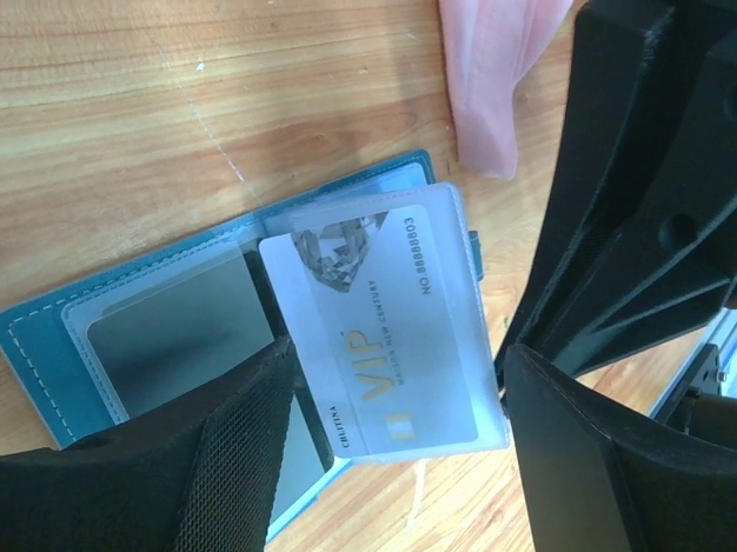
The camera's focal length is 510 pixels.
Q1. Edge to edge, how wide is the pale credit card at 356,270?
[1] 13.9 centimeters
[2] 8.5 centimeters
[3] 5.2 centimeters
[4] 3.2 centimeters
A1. [3]

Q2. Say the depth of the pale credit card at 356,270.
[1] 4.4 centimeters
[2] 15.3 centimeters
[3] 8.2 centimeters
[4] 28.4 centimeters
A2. [2]

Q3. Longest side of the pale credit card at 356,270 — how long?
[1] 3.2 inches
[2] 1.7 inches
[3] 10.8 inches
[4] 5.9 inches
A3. [1]

